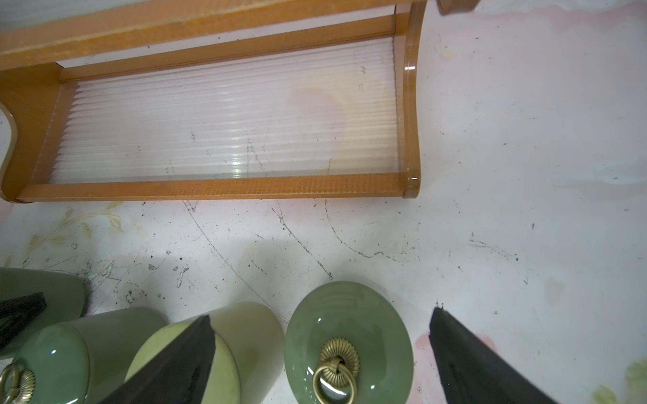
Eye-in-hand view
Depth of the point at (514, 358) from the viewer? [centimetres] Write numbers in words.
Eighteen centimetres.
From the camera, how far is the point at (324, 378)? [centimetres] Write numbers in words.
Thirteen centimetres.
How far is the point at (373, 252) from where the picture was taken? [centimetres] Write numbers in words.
Twenty-two centimetres.
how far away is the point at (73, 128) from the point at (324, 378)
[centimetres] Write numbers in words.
Forty-six centimetres.
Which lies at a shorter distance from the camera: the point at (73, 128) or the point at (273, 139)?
The point at (273, 139).
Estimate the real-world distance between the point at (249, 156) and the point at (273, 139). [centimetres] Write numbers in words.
Three centimetres.
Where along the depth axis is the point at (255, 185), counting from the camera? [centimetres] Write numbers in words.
Twenty-three centimetres.
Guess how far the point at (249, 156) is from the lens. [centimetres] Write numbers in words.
Twenty-six centimetres.
